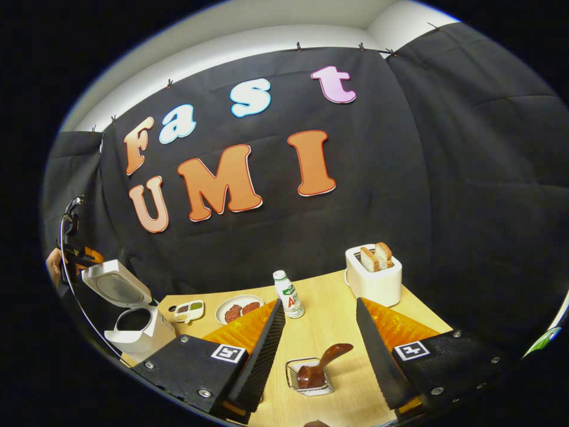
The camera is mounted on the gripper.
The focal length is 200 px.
what depth is the surface at [194, 268] at
I need it in inches. Tell me briefly.

About 34 inches.

what depth is the surface at [349, 210] at
I need it in inches. Tell me briefly.

About 31 inches.

what depth is the surface at [285, 196] at
I need it in inches. Tell me briefly.

About 31 inches.

what depth is the surface at [308, 134] at
I need it in inches. Tell me briefly.

About 29 inches.

